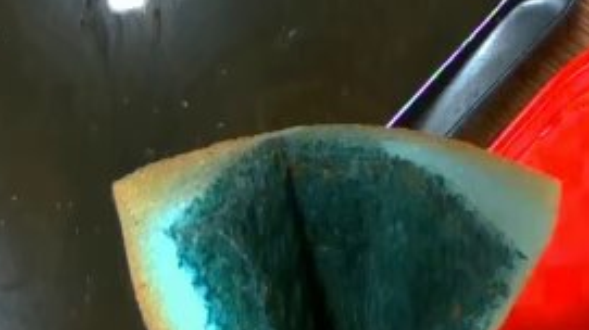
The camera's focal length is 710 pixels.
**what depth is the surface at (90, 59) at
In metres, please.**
0.221 metres

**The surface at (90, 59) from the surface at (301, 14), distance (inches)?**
2.6 inches

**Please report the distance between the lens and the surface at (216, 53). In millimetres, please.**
219 millimetres

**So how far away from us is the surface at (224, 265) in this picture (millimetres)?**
82 millimetres

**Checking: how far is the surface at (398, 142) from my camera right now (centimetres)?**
9.0 centimetres

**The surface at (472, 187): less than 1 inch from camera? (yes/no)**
No

